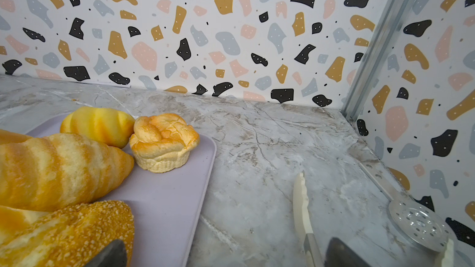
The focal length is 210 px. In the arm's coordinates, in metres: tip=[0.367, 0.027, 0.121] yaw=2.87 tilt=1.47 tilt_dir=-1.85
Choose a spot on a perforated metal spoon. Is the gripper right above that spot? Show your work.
Perforated metal spoon: at (417, 226)
Where the gripper would land: below the picture
Error right in the picture: about 0.236 m
Error up in the picture: about 0.094 m
Picture right, in the arm's axes = (cos(yaw), sin(yaw)) = (cos(2.87), sin(2.87)) = (-0.963, 0.268)
Picture up, in the arm's axes = (-sin(yaw), cos(yaw)) = (-0.268, -0.963)
Move = error right * picture right + error up * picture up = 0.236 * (-0.963, 0.268) + 0.094 * (-0.268, -0.963) = (-0.252, -0.027) m
Target = tip + move = (0.367, 0.027) + (-0.252, -0.027) = (0.115, 0.000) m
Distance to move = sqrt((-0.252)^2 + (-0.027)^2) = 0.253 m
Lined up (within 0.02 m)? 0.253 >= 0.02, so no
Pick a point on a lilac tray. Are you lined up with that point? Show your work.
Lilac tray: at (165, 204)
Where the gripper would land: below the picture
Error right in the picture: about -0.057 m
Error up in the picture: about 0.105 m
Picture right, in the arm's axes = (cos(yaw), sin(yaw)) = (cos(2.87), sin(2.87)) = (-0.963, 0.268)
Picture up, in the arm's axes = (-sin(yaw), cos(yaw)) = (-0.268, -0.963)
Move = error right * picture right + error up * picture up = -0.057 * (-0.963, 0.268) + 0.105 * (-0.268, -0.963) = (0.027, -0.116) m
Target = tip + move = (0.367, 0.027) + (0.027, -0.116) = (0.394, -0.089) m
Distance to move = sqrt(0.027^2 + (-0.116)^2) = 0.119 m
Lined up (within 0.02 m)? 0.119 >= 0.02, so no
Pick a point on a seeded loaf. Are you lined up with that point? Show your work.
Seeded loaf: at (41, 255)
Where the gripper would land: below the picture
Error right in the picture: about -0.111 m
Error up in the picture: about 0.018 m
Picture right, in the arm's axes = (cos(yaw), sin(yaw)) = (cos(2.87), sin(2.87)) = (-0.963, 0.268)
Picture up, in the arm's axes = (-sin(yaw), cos(yaw)) = (-0.268, -0.963)
Move = error right * picture right + error up * picture up = -0.111 * (-0.963, 0.268) + 0.018 * (-0.268, -0.963) = (0.102, -0.047) m
Target = tip + move = (0.367, 0.027) + (0.102, -0.047) = (0.469, -0.020) m
Distance to move = sqrt(0.102^2 + (-0.047)^2) = 0.112 m
Lined up (within 0.02 m)? 0.112 >= 0.02, so no
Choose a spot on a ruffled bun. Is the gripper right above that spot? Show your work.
Ruffled bun: at (162, 140)
Where the gripper would land: below the picture
Error right in the picture: about -0.070 m
Error up in the picture: about 0.155 m
Picture right, in the arm's axes = (cos(yaw), sin(yaw)) = (cos(2.87), sin(2.87)) = (-0.963, 0.268)
Picture up, in the arm's axes = (-sin(yaw), cos(yaw)) = (-0.268, -0.963)
Move = error right * picture right + error up * picture up = -0.070 * (-0.963, 0.268) + 0.155 * (-0.268, -0.963) = (0.026, -0.168) m
Target = tip + move = (0.367, 0.027) + (0.026, -0.168) = (0.393, -0.141) m
Distance to move = sqrt(0.026^2 + (-0.168)^2) = 0.170 m
Lined up (within 0.02 m)? 0.170 >= 0.02, so no
